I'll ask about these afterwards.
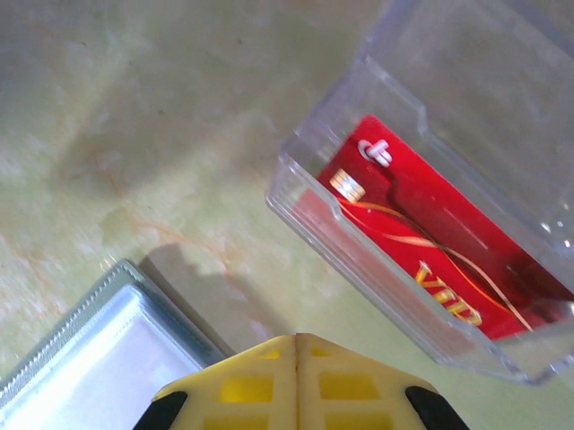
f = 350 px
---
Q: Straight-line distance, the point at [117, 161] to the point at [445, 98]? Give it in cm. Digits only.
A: 14.8
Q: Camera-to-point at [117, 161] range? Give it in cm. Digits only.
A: 16.1
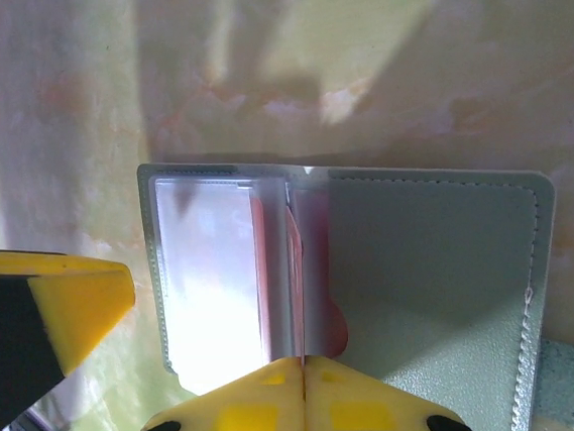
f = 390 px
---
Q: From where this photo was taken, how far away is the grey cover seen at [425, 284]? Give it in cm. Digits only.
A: 10.5
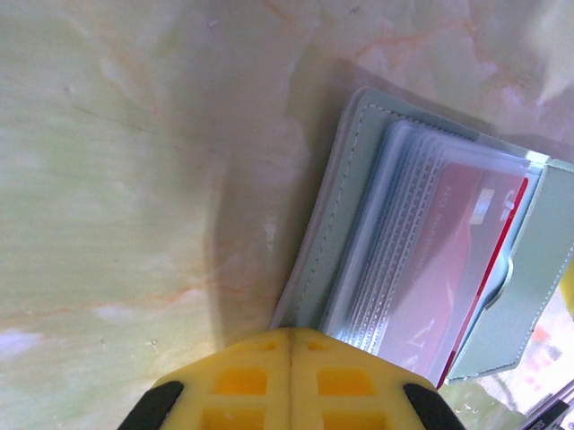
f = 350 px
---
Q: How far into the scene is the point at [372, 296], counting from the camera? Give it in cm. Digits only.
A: 9.3
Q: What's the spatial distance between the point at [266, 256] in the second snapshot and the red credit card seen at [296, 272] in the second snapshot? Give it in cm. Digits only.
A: 1.1
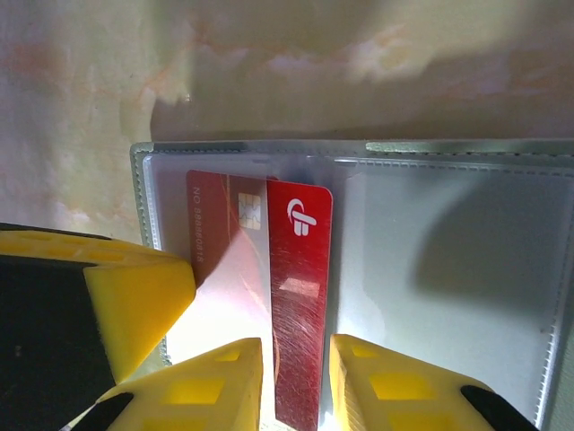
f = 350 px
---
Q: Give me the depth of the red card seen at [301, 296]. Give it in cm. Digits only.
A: 10.5
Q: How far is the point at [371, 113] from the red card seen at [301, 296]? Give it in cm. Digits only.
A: 5.6
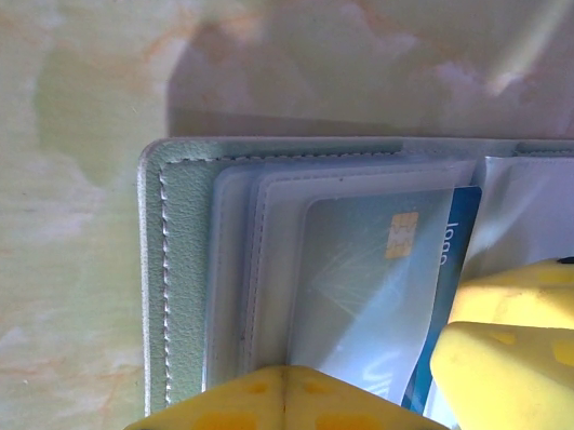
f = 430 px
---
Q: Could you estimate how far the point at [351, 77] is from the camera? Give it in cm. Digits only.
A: 8.9
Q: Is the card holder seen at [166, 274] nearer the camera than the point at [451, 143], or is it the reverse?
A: card holder seen at [166, 274]
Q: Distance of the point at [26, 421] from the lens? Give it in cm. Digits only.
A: 7.6
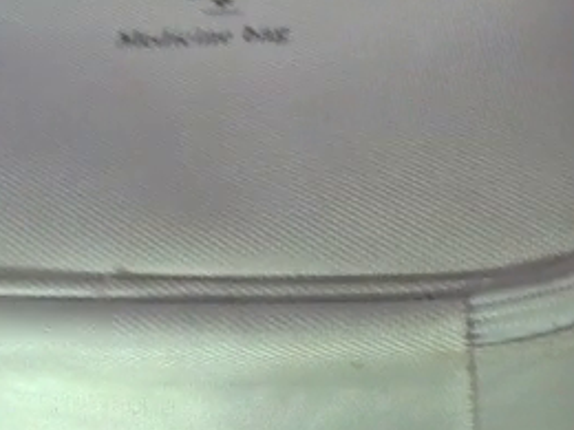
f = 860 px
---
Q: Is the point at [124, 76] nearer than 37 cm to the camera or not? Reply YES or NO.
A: YES
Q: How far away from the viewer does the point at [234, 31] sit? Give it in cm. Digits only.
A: 24.5
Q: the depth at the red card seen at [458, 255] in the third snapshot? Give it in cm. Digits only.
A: 10.2
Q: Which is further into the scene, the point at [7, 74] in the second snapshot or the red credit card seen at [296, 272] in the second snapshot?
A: point at [7, 74] in the second snapshot
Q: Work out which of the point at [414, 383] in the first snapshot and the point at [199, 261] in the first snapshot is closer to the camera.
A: point at [414, 383] in the first snapshot
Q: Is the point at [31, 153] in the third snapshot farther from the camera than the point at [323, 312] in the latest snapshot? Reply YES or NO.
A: NO
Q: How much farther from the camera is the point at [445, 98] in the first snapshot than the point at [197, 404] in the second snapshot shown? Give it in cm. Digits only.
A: 7.7
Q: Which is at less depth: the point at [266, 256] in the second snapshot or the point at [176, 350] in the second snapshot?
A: point at [266, 256] in the second snapshot
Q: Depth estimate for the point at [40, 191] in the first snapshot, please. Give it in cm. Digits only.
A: 16.5
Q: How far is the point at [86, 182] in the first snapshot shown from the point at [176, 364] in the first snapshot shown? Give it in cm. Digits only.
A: 9.3
